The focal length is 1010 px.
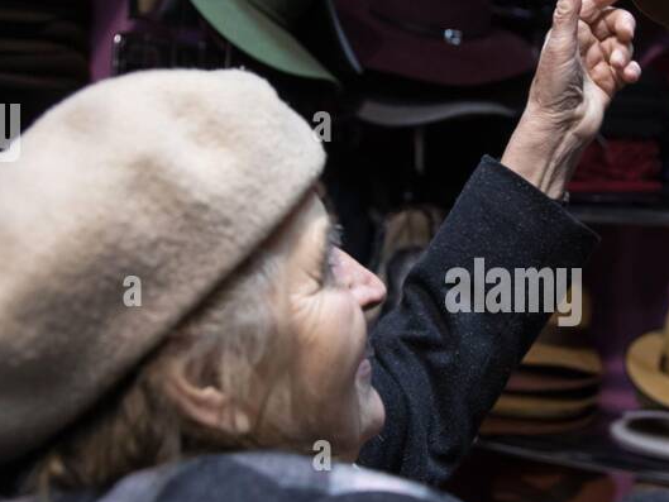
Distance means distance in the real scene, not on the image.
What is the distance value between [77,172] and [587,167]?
193 centimetres

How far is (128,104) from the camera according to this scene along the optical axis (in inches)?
30.4

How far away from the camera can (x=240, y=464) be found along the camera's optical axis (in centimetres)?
73

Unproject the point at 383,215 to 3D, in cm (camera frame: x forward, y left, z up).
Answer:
(266, -13, 9)

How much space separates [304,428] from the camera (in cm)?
86

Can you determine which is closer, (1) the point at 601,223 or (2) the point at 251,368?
(2) the point at 251,368

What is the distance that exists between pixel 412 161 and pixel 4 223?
209 centimetres

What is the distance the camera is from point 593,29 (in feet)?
4.32

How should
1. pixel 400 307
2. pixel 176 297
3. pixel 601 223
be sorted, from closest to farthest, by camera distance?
pixel 176 297
pixel 400 307
pixel 601 223

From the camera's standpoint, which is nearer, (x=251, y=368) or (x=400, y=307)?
(x=251, y=368)

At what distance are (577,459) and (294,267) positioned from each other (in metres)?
1.68

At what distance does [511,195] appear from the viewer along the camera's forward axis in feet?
3.92

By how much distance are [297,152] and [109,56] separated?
2.03 m

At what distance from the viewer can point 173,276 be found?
0.76 meters

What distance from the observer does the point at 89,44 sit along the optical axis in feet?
8.91

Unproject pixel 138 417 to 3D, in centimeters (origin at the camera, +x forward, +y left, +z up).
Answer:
(80, 15, -13)

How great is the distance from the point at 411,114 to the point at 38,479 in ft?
5.64

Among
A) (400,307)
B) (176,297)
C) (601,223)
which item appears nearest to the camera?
(176,297)

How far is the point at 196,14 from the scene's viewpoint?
2355 mm

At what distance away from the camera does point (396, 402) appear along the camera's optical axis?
3.78ft

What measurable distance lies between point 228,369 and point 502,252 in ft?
1.53

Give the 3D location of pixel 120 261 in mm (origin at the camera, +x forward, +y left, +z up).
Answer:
(737, 143, -9)
